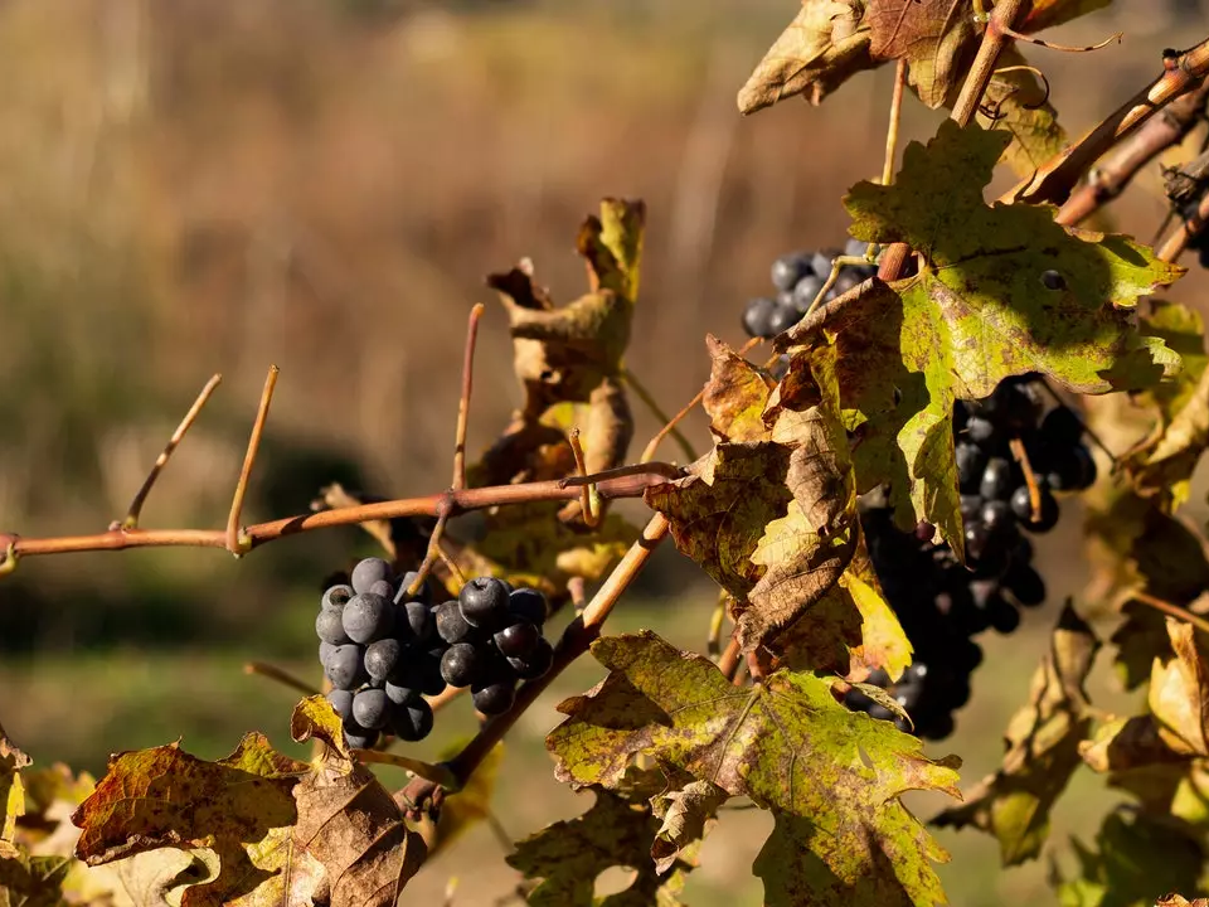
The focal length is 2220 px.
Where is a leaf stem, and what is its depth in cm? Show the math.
Location: (247, 466)
Opposite edges: (229, 551), (273, 365)
Size in pixels = √((273 - 229)² + (551 - 365)²) = 191 px
Physical size ≈ 6.5 cm
Distance = focal length × physical size / size in pixels = 2220 × 6.5 / 191 = 75.5 cm
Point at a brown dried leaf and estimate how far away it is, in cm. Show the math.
Location: (1190, 698)
Opposite edges: (1170, 619), (1205, 753)
Size in pixels = √((1205 - 1170)² + (753 - 619)²) = 138 px
Physical size ≈ 5.3 cm
Distance = focal length × physical size / size in pixels = 2220 × 5.3 / 138 = 85.3 cm
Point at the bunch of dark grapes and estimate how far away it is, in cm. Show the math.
Location: (989, 547)
Opposite edges: (889, 718), (1034, 377)
Size in pixels = √((1034 - 889)² + (718 - 377)²) = 371 px
Physical size ≈ 15.9 cm
Distance = focal length × physical size / size in pixels = 2220 × 15.9 / 371 = 95.1 cm
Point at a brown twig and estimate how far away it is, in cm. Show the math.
Location: (539, 684)
Opposite edges: (413, 810), (665, 517)
Size in pixels = √((665 - 413)² + (810 - 517)²) = 386 px
Physical size ≈ 13.3 cm
Distance = focal length × physical size / size in pixels = 2220 × 13.3 / 386 = 76.5 cm
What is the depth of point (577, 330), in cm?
91.4
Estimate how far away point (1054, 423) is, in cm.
94.6
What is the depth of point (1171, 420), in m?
0.929
